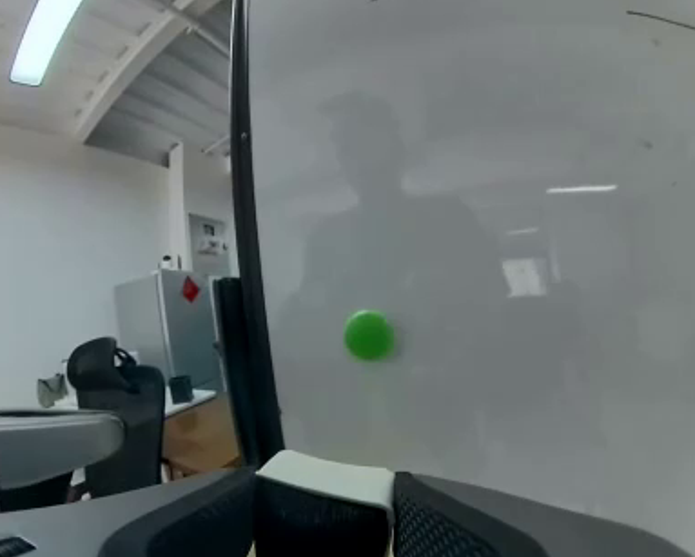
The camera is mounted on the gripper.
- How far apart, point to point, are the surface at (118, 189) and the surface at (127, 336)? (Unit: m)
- ~1.50 m
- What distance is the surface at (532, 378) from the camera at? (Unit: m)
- ~0.14 m
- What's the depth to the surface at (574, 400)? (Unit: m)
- ~0.13 m
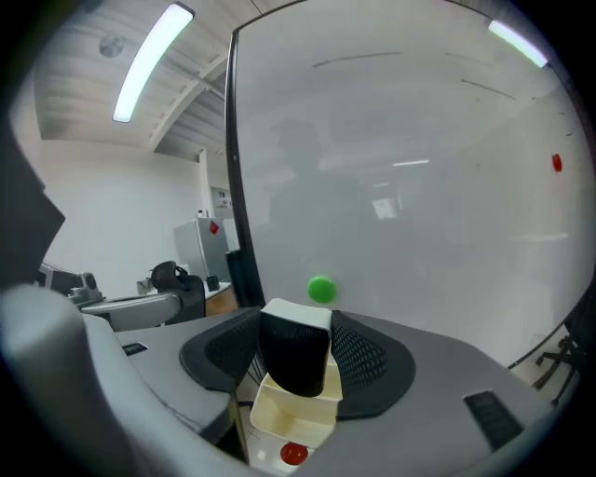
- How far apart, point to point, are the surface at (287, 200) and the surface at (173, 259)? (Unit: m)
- ~2.73 m
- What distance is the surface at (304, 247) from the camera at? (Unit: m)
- ~0.14 m
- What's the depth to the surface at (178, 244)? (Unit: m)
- ~1.91 m
